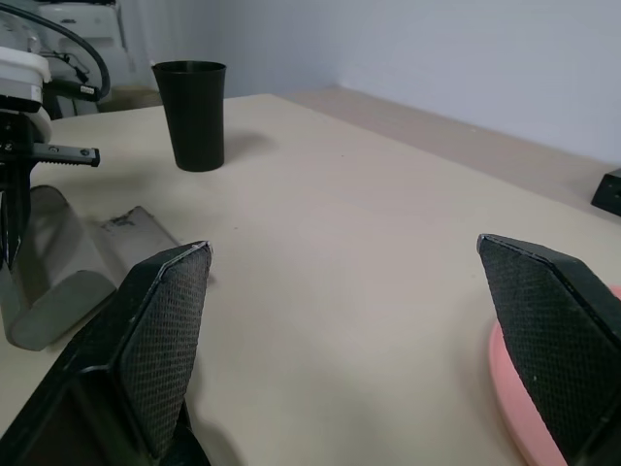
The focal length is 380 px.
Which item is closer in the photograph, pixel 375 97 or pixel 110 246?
pixel 110 246

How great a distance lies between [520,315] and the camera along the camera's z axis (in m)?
0.081

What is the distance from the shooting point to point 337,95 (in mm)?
848

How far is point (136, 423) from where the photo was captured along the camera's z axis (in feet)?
0.199

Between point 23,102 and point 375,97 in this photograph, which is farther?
point 375,97

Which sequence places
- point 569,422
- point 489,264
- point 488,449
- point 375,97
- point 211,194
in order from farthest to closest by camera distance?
point 375,97, point 211,194, point 488,449, point 489,264, point 569,422

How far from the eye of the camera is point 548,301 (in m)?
0.072

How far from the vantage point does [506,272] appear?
8.7cm

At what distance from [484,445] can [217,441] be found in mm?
132

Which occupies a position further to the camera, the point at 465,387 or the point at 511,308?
the point at 465,387

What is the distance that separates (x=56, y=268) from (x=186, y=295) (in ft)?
0.716

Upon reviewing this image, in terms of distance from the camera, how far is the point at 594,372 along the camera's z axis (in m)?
0.061

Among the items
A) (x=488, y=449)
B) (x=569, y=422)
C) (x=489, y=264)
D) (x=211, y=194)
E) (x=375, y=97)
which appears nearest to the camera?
(x=569, y=422)

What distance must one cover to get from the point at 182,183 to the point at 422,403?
0.338 metres

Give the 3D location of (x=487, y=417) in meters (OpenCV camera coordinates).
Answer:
(0.097, 0.099, 0.201)

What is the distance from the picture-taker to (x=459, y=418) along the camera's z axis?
19.9cm

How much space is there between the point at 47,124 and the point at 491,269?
1.026 ft

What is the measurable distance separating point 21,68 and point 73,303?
0.514 feet

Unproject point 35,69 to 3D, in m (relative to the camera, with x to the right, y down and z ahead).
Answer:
(-0.180, -0.108, 0.254)

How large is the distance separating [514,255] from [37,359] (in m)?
0.255

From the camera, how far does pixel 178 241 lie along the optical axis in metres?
0.329

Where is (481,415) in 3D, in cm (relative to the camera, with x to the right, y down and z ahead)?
(9.4, 9.8, 20.2)

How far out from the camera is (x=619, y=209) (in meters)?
0.412
